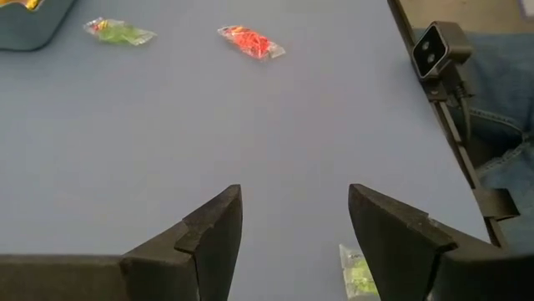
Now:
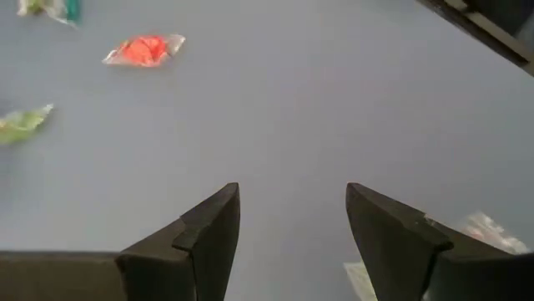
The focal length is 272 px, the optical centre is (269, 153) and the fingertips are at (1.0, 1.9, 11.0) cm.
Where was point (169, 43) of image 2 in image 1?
[272, 49]
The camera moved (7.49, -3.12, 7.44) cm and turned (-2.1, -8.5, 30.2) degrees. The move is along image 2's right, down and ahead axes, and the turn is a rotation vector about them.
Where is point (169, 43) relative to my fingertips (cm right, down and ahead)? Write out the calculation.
Match in image 1: (272, 49)
Lens distortion: small
With the camera's turn undone = (272, 49) rotated by (2.1, 8.5, -30.2) degrees = (255, 40)
Disparity in x = 255 - 169 = 86 px
Pixels from centre = 255 - 269 = -14 px
Depth = (focal length × move right - pixels from centre × move ahead) / disparity = (272 × 7.49 - (-14) × 7.44) / 86 = (2037.28 - (-104.16)) / 86 = 2141.44 / 86 = 24.9 cm
Right of the camera = (x - centre x) × depth / focal length = (169 - 269) × 24.9 / 272 = -9.2 cm
Down from the camera = (y - centre y) × depth / focal length = (43 - 153) × 24.9 / 272 = -10.1 cm
From the fingertips = (right, down, depth) - fingertips = (-9.2, -10.1, 24.9) - (1.0, 1.9, 11.0) = (-10.2, -12.0, 13.9) cm
Is that point where the fingertips would close? no
